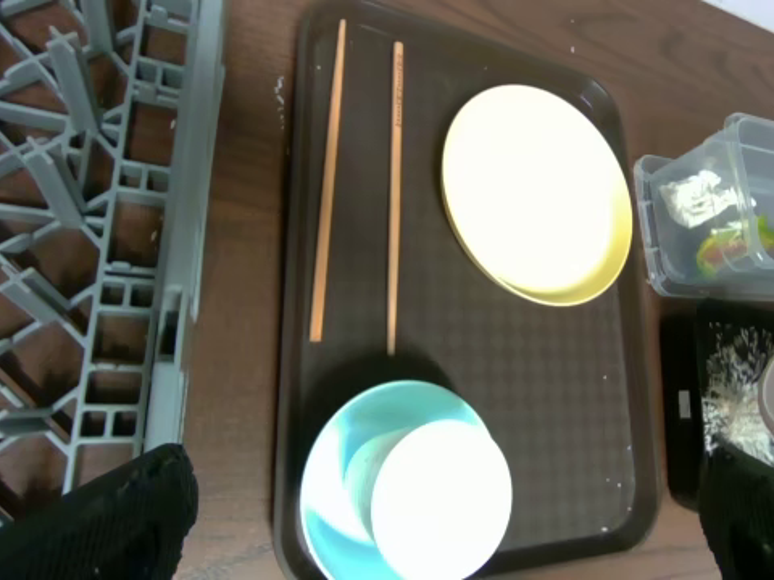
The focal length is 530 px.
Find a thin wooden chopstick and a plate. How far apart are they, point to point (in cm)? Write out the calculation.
Thin wooden chopstick: pixel (339, 49), depth: about 37.9 cm
Plate: pixel (532, 178), depth: about 43.8 cm
Gap in the image plane: about 17.1 cm
Depth gap = 43.8 - 37.9 = 5.9 cm
Straight-line distance = sqrt(gap in the image plane^2 + depth gap^2) = sqrt(17.1^2 + 5.9^2) = 18.1 cm
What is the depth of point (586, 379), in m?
0.421
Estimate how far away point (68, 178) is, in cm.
23.7
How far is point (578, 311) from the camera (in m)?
0.431
